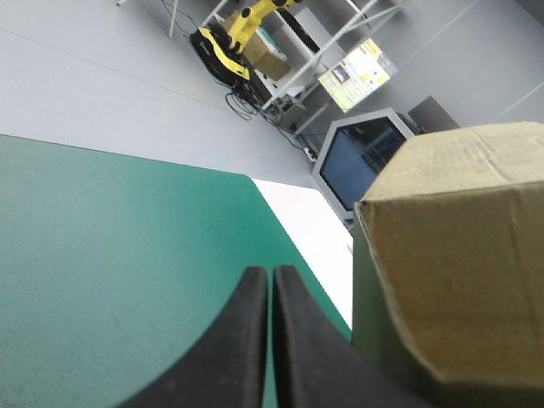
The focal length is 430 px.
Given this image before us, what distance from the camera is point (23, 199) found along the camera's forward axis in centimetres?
49.4

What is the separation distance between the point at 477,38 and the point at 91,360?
349.3 cm

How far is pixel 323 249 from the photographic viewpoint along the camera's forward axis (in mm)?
1072

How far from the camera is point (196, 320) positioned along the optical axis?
0.586 metres

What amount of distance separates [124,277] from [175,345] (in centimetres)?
10.4

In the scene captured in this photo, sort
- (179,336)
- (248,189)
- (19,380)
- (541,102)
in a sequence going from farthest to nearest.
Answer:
(541,102) → (248,189) → (179,336) → (19,380)

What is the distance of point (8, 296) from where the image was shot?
414mm

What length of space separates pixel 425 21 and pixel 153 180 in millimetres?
3280

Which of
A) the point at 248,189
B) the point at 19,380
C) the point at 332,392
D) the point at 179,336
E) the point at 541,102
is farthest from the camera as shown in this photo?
the point at 541,102

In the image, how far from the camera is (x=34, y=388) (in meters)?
0.383

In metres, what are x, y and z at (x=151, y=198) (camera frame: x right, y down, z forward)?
(-0.189, -0.009, 0.674)

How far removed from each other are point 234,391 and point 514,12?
12.277ft

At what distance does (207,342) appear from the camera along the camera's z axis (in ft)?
0.267

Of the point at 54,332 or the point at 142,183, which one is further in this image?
the point at 142,183

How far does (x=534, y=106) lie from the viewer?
300.8 cm

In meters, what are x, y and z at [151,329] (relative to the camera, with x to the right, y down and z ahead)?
(-0.142, 0.148, 0.518)

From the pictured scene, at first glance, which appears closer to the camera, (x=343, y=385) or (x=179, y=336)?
(x=343, y=385)

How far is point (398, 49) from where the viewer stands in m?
3.409

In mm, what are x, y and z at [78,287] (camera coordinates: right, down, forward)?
(-211, 91, 479)

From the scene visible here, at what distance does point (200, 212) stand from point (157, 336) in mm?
278

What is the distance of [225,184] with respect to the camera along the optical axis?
0.895 metres

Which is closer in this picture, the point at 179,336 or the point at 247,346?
the point at 247,346

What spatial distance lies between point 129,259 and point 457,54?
3.321 metres
